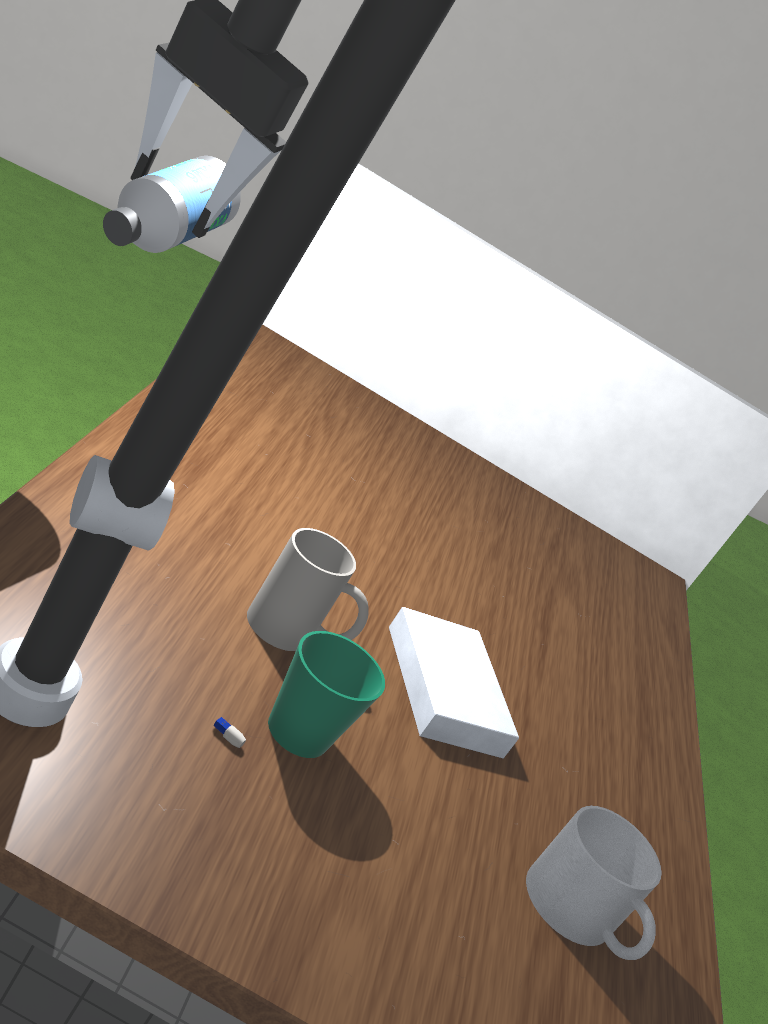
Between the point at (x=252, y=497) and the cup at (x=317, y=706), the nearer to the camera turns out to be the cup at (x=317, y=706).
The distance of the mug at (x=305, y=590) from the box at (x=452, y=684) is about 18.8 centimeters.
The estimated depth of the bottle at (x=167, y=206) from the camera is 99.9 centimeters.
Comparing the point at (x=8, y=99) with the box at (x=452, y=684), the nearer to the camera is the box at (x=452, y=684).
In the real scene, the cup at (x=317, y=706) and the bottle at (x=167, y=206) are separated by 43.9 centimeters, point to point.
The mug at (x=305, y=590) sits 110.3 centimeters from the camera.
Checking the point at (x=611, y=263) against the point at (x=672, y=953), the one with less depth is the point at (x=672, y=953).
The distance from the camera to the point at (x=608, y=906) is 98.9 centimeters.
